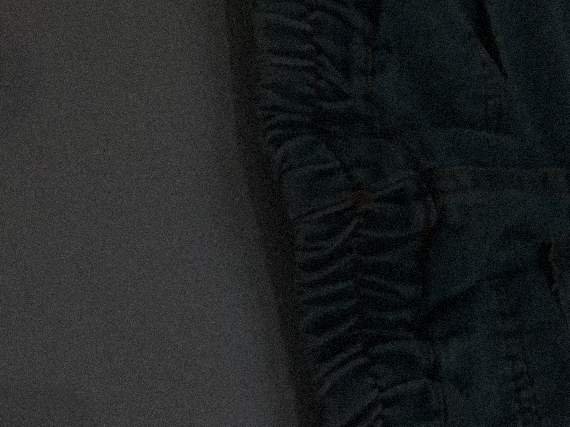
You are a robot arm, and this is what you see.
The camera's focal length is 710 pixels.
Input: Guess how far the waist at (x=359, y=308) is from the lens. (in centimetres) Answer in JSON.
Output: {"answer_cm": 21.2}
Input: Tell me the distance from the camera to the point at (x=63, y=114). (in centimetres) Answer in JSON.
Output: {"answer_cm": 18.0}
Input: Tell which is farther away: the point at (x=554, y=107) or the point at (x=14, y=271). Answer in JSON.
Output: {"answer": "point at (x=554, y=107)"}
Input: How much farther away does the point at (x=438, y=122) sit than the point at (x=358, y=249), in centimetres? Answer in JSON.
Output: {"answer_cm": 4.0}
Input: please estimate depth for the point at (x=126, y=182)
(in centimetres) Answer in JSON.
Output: {"answer_cm": 18.6}
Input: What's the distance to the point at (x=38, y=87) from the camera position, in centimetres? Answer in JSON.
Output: {"answer_cm": 17.7}
